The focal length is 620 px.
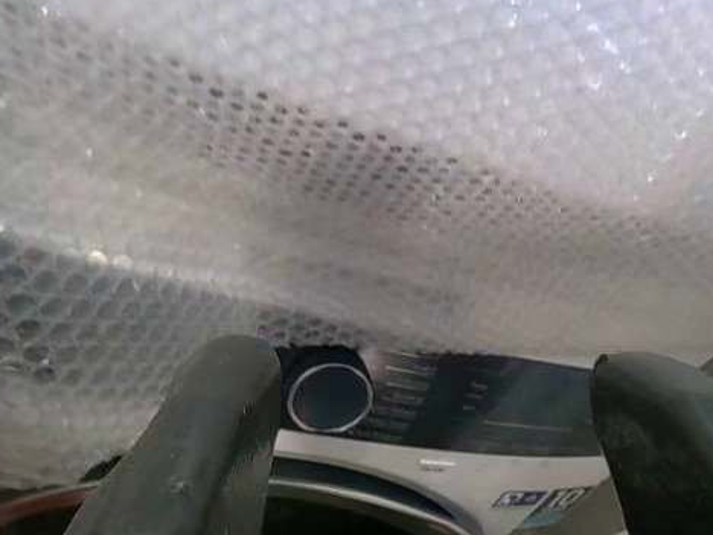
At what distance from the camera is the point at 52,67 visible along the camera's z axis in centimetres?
19.4

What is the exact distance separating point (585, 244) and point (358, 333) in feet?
0.388

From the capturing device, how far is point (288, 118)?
0.215 m

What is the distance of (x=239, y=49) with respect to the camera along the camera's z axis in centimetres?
19.7

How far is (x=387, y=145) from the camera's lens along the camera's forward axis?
0.225 meters

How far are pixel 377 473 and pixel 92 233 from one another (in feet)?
0.886

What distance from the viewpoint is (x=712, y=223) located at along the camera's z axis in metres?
0.263

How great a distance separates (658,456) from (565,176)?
0.175m

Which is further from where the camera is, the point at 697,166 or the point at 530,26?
the point at 697,166

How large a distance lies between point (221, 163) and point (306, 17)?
0.063 metres

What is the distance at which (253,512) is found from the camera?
0.253ft

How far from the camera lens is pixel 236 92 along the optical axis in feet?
0.680

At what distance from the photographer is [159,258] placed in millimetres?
254

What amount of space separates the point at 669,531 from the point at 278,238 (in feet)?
0.671

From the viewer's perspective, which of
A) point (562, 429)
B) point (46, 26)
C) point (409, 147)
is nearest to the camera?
point (46, 26)

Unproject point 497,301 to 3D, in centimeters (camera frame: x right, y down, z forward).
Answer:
(6.7, 1.6, 29.4)

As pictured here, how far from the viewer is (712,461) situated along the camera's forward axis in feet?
0.213

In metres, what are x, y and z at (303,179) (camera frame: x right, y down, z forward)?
(-0.020, -0.033, 0.236)

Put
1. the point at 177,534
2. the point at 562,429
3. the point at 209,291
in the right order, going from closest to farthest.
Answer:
the point at 177,534 → the point at 209,291 → the point at 562,429

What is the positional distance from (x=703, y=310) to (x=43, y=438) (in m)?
0.336

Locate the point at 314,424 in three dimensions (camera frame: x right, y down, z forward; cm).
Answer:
(-2.5, 9.5, 37.0)

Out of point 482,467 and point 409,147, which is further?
point 482,467

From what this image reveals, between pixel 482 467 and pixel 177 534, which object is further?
pixel 482 467
